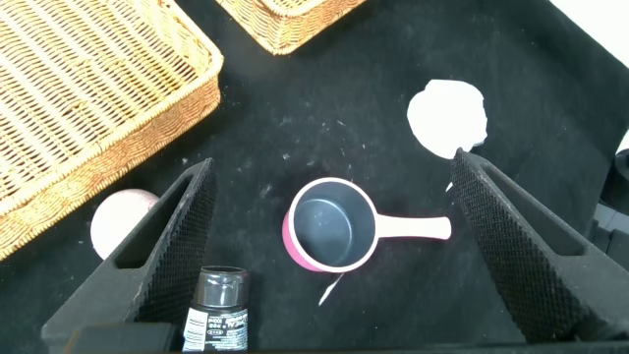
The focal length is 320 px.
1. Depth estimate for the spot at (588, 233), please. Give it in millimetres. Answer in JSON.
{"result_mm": 441}
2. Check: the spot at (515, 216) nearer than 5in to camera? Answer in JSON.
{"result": true}
